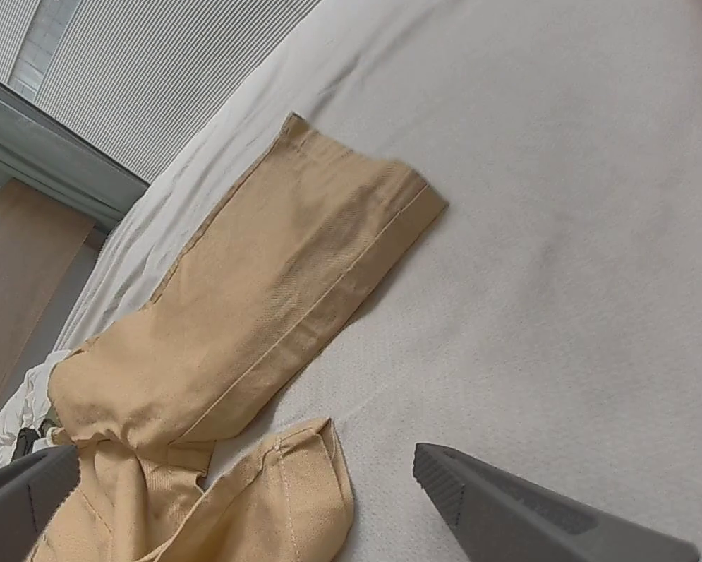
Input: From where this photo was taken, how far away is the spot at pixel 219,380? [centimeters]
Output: 18.4 cm.
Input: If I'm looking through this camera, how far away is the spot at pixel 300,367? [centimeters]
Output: 17.8 cm.
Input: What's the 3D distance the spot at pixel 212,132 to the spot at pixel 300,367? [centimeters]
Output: 78.8 cm.
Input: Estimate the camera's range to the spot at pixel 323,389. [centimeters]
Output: 16.5 cm.
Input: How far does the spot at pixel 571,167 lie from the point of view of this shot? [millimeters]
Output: 138 mm.
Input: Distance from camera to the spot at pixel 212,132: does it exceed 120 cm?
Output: No.
